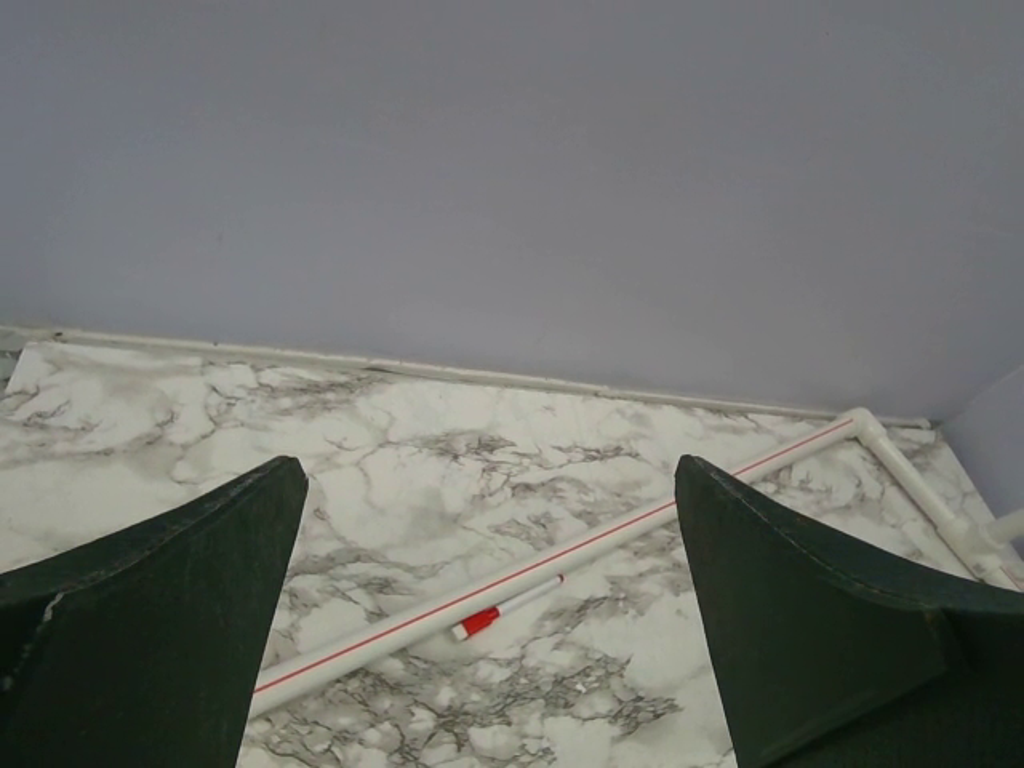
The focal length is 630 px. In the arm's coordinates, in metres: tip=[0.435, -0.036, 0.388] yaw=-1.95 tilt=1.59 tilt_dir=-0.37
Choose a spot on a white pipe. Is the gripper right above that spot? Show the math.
White pipe: pixel (311, 671)
Going straight down, the gripper lands at: (320, 766)
Gap right in the image: about -0.019 m
Gap up in the image: about 0.051 m
Image right, in the arm's axes = (cos(yaw), sin(yaw)) = (cos(-1.95), sin(-1.95)) = (-0.370, -0.929)
Image up, in the arm's axes = (-sin(yaw), cos(yaw)) = (0.929, -0.370)
Move = gap right * image right + gap up * image up = -0.019 * (-0.370, -0.929) + 0.051 * (0.929, -0.370) = (0.054, -0.001) m
Goal = tip + move = (0.435, -0.036) + (0.054, -0.001) = (0.489, -0.037) m
Distance to move = sqrt(0.054^2 + (-0.001)^2) = 0.054 m
Lined up (within 0.02 m)? 0.054 >= 0.02, so no
